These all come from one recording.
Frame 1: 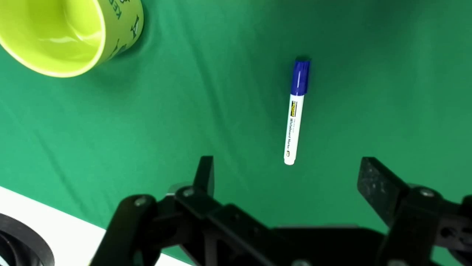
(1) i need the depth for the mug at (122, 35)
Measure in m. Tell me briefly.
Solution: Depth: 0.236 m.
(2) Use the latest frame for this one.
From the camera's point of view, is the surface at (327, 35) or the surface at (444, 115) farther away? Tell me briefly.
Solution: Probably the surface at (444, 115).
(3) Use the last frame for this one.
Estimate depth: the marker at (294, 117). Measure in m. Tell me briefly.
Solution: 0.320 m from the camera.
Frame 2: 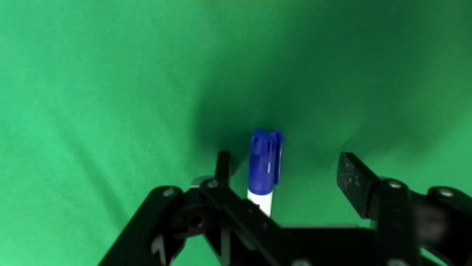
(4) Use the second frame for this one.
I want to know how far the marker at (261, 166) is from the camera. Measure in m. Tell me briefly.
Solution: 0.156 m from the camera.
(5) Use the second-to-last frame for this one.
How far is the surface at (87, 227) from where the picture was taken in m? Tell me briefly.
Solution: Roughly 0.431 m from the viewpoint.
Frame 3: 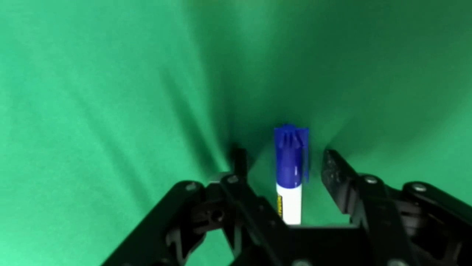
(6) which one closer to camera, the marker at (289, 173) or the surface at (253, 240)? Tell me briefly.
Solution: The surface at (253, 240) is nearer.
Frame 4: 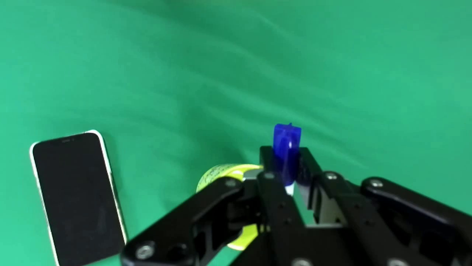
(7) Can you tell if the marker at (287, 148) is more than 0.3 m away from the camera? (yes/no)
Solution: no
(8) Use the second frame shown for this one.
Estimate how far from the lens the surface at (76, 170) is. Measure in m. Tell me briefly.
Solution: Looks like 0.166 m.
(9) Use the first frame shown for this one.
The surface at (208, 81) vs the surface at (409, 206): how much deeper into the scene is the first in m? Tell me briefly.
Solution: 0.216 m, approximately.
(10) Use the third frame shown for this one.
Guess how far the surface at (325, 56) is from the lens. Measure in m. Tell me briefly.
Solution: 0.142 m from the camera.
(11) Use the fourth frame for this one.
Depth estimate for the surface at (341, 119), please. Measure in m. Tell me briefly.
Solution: It's 0.426 m away.
